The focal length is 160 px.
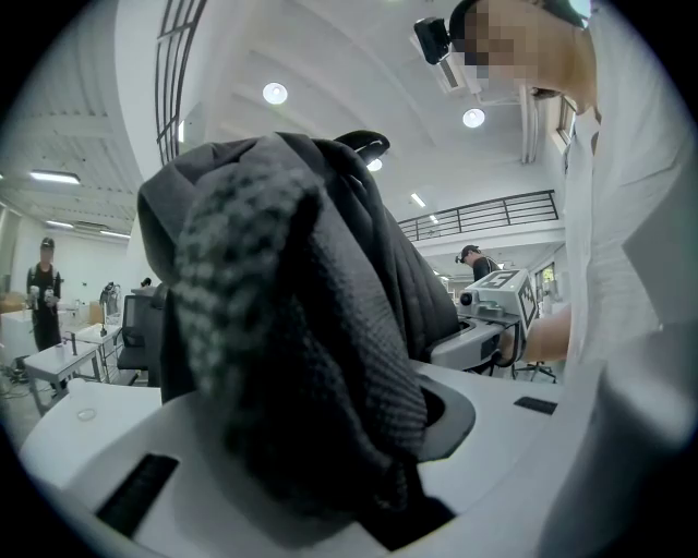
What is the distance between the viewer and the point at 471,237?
11.516ft

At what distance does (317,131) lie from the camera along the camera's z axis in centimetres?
409.7
